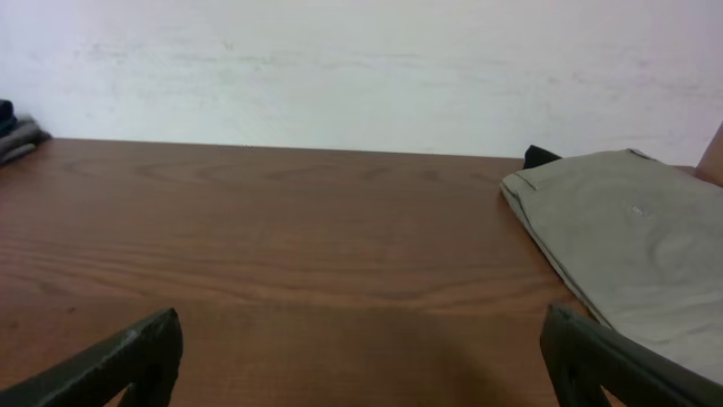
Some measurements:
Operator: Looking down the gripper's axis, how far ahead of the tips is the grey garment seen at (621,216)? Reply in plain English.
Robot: It's 28.2cm.
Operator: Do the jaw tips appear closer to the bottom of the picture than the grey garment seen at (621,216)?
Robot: Yes.
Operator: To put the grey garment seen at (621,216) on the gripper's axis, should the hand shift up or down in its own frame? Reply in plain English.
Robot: In gripper coordinates, the vertical direction toward the grey garment seen at (621,216) is down.
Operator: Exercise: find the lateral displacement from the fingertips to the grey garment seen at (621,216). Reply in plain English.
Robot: Roughly 28.3cm right for the grey garment seen at (621,216).
